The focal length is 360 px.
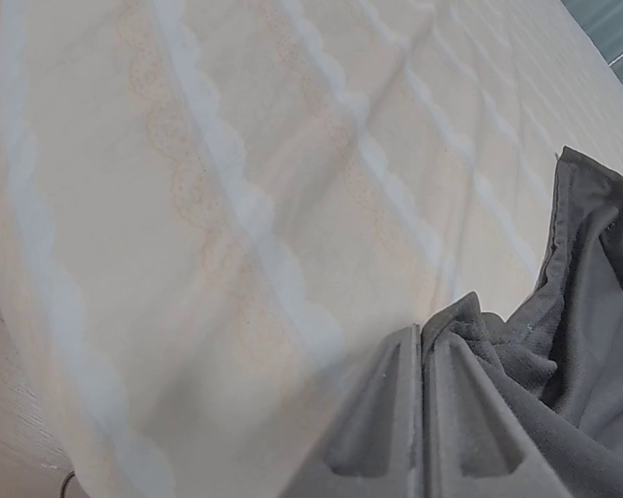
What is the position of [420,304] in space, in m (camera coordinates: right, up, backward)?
(0.049, -0.027, -0.163)

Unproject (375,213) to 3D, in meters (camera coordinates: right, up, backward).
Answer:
(0.030, 0.016, -0.170)

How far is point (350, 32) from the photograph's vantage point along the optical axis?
0.670 feet

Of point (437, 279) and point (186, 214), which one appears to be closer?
point (186, 214)

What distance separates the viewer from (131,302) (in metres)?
0.119

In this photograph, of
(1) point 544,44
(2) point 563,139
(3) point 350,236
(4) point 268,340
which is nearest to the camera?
(4) point 268,340

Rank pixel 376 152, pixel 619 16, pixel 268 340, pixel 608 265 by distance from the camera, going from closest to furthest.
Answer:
pixel 268 340 < pixel 376 152 < pixel 608 265 < pixel 619 16

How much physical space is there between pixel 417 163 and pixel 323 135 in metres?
0.059

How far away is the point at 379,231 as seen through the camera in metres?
0.167

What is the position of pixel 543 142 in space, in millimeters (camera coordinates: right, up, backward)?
(216, 94, -278)

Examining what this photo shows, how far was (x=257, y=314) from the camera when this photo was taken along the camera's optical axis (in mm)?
134

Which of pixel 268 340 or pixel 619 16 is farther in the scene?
pixel 619 16

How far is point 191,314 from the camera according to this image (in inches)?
4.90

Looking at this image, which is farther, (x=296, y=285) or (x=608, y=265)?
(x=608, y=265)

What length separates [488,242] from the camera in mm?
195

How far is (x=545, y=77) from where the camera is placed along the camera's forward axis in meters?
0.362

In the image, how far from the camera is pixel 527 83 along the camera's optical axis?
31.7 centimetres

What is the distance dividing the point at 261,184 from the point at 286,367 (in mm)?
70

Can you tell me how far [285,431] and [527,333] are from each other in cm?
14.0

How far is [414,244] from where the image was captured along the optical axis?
6.79 inches

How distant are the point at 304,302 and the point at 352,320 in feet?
0.069

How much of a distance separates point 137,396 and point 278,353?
1.89 inches

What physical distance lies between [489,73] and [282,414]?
0.315 metres
